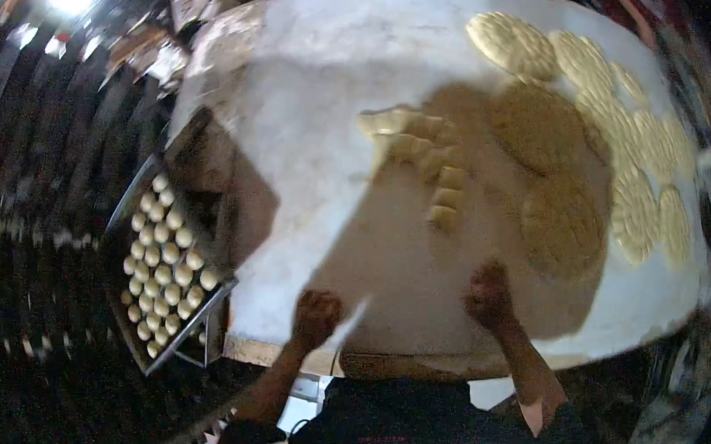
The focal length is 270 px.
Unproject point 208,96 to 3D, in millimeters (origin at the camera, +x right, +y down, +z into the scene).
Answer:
(-439, -393, 671)

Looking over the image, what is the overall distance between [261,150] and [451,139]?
435mm

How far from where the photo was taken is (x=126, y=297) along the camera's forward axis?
0.517 metres

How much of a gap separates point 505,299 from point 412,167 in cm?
31.8

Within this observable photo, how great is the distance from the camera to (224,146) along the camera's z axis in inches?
24.76

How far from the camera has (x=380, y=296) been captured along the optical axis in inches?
20.55

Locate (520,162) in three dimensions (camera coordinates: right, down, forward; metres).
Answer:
(0.348, -0.128, 0.484)

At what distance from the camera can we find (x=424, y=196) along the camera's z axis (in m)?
0.528

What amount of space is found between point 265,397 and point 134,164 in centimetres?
70.2

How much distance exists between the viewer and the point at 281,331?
1.738ft

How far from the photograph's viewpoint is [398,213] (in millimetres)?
535

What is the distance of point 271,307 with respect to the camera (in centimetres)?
54.0

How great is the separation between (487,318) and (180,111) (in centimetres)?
99.9

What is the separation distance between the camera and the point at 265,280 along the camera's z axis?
1.824 ft

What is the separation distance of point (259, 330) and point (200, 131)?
22.44 inches

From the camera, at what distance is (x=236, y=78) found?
669 mm

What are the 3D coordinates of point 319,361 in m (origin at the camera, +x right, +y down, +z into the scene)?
(-0.073, 0.296, 0.517)

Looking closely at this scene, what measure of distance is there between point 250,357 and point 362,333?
0.281 metres
